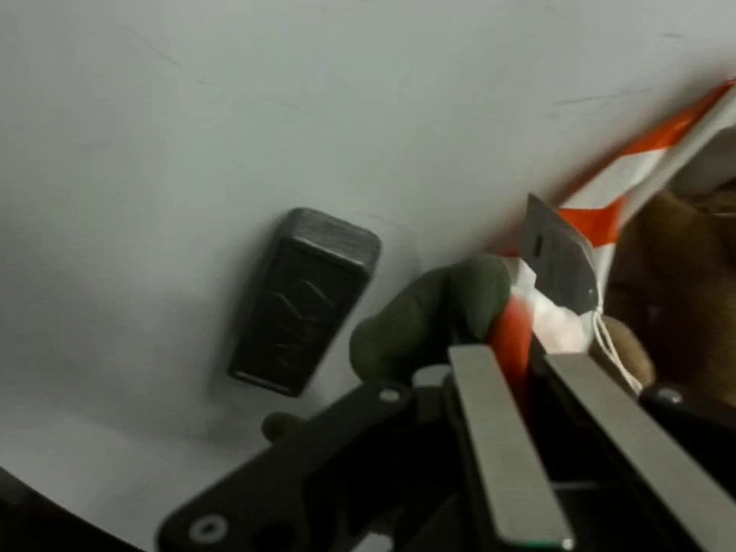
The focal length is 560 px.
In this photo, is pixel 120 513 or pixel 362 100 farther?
pixel 120 513

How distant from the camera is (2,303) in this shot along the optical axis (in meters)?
0.38

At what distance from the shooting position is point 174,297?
0.35 meters

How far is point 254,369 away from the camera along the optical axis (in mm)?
358

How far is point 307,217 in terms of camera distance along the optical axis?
0.919 ft

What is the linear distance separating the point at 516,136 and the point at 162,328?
0.845ft

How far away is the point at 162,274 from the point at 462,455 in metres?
0.28

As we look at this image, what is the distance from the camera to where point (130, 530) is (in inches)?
23.49

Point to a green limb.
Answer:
[404,330]

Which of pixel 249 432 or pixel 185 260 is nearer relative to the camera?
pixel 185 260

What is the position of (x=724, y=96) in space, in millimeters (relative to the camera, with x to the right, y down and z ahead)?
(133, -67, 206)

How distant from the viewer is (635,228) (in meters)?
0.25

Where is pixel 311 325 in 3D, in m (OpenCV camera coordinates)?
(-0.032, 0.028, 0.320)

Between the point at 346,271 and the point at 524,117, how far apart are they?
11.1 centimetres

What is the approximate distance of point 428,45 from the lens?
0.23 m

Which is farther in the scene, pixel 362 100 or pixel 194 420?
pixel 194 420

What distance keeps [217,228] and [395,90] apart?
0.13m

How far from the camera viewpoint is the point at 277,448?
101mm
